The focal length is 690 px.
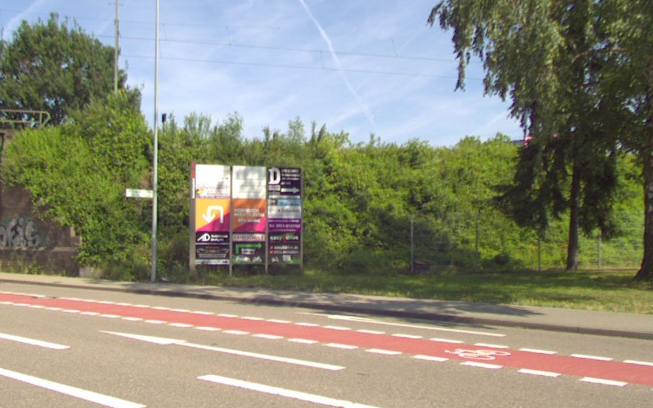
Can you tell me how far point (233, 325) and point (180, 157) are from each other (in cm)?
1958

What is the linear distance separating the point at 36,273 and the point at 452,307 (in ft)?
63.0

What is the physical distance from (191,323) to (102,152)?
20.3 m

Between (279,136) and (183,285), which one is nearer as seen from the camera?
(183,285)

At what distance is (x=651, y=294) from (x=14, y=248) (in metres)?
24.4

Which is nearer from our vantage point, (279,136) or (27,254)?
(27,254)

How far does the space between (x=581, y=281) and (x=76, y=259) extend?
17.9 m

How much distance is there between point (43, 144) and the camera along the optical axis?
3099 cm

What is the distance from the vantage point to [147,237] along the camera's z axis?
2627 cm

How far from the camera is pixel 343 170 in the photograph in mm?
32653

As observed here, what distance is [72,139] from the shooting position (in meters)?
31.8

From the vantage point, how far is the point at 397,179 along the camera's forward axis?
34831 mm

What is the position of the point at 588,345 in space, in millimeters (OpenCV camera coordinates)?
(4130, 2184, 11438)

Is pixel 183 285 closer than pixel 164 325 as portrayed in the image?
No

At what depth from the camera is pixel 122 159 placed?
30.5 m

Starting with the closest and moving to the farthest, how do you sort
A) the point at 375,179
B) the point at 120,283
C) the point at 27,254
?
the point at 120,283 → the point at 27,254 → the point at 375,179

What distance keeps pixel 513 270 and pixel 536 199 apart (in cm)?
260

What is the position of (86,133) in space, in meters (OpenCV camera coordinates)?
(-11.58, -3.33, 32.04)

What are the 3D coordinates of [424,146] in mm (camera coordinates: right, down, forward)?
(5039, -2934, 36841)

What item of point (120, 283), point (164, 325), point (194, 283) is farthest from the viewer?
point (120, 283)

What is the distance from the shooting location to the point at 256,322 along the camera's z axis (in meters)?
13.1

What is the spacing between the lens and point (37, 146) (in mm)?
30978

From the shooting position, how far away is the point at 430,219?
32093mm
